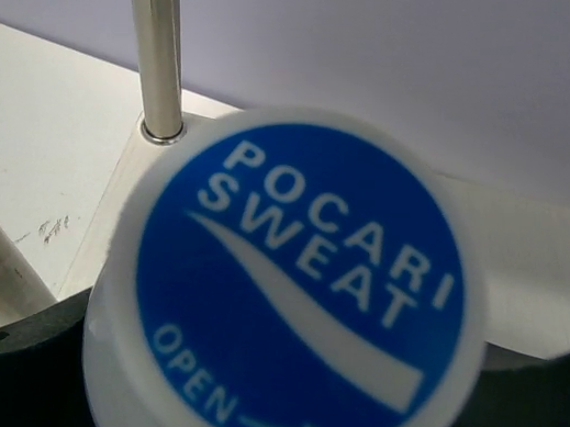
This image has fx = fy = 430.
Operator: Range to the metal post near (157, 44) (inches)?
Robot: 8.6 inches
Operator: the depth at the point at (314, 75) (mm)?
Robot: 333 millimetres
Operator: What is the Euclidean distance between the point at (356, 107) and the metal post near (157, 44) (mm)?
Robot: 179 millimetres
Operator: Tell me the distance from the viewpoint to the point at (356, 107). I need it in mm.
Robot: 348 millimetres
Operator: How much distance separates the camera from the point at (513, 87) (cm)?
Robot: 29.6 centimetres
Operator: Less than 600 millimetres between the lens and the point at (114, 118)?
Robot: yep
